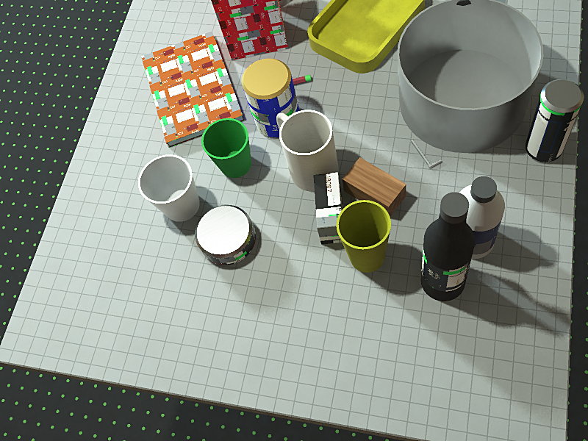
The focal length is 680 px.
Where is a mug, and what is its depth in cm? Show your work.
Position in the image: (305, 140)
Endpoints: (302, 110), (313, 180)
Span in the image = √((313 − 302)² + (180 − 110)²) = 71 px
Real span ≈ 10.1 cm
Distance = focal length × real span / span in the image = 680 × 10.1 / 71 = 96.7 cm
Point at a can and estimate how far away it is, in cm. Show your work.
Position in the image: (225, 234)
Endpoints: (209, 210), (242, 259)
Span in the image = √((242 − 209)² + (259 − 210)²) = 59 px
Real span ≈ 8.8 cm
Distance = focal length × real span / span in the image = 680 × 8.8 / 59 = 101.4 cm
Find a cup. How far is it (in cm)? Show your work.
Position in the image: (168, 186)
Endpoints: (147, 164), (198, 207)
Span in the image = √((198 − 147)² + (207 − 164)²) = 67 px
Real span ≈ 9.8 cm
Distance = focal length × real span / span in the image = 680 × 9.8 / 67 = 99.5 cm
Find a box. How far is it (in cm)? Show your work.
Position in the image: (328, 206)
Endpoints: (326, 173), (331, 242)
Span in the image = √((331 − 326)² + (242 − 173)²) = 69 px
Real span ≈ 9.8 cm
Distance = focal length × real span / span in the image = 680 × 9.8 / 69 = 96.6 cm
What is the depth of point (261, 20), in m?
1.082
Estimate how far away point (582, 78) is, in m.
2.010
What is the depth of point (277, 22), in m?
1.091
